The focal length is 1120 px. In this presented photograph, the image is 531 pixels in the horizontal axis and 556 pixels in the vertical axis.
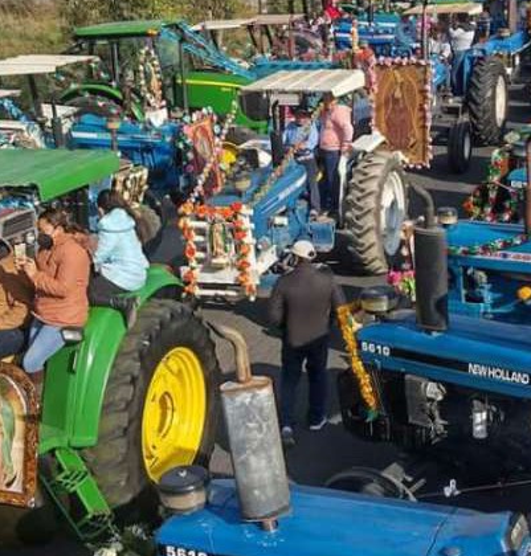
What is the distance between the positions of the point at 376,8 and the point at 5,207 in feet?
47.3

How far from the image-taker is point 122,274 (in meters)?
6.06

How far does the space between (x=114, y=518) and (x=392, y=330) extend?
1.85 meters

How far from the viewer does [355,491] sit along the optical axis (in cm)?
511

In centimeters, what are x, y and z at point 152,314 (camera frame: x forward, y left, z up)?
(603, 60, -20)

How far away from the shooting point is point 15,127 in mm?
11961

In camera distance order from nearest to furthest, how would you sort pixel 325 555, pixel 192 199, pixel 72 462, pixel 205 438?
pixel 325 555
pixel 72 462
pixel 205 438
pixel 192 199

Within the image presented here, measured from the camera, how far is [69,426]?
17.7 ft

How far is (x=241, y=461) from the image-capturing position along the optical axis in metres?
3.93

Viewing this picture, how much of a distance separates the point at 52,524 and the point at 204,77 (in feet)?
28.1

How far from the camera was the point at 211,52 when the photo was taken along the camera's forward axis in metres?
13.7

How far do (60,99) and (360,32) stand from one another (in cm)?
583

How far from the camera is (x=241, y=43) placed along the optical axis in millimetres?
23394

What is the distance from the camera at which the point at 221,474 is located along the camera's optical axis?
6.70 m

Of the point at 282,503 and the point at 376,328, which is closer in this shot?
the point at 282,503

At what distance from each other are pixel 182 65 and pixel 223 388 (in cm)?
983

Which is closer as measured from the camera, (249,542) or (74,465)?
(249,542)

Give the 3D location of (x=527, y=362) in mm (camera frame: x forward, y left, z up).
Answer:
(5731, -1357, -433)

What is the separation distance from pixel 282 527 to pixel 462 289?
12.0 ft

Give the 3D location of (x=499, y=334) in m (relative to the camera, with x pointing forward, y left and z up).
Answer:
(6.03, -1.27, -0.30)

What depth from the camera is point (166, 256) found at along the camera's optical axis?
455 inches

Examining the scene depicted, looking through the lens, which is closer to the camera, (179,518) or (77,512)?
(179,518)

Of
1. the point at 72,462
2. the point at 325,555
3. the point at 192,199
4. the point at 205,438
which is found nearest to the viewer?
the point at 325,555
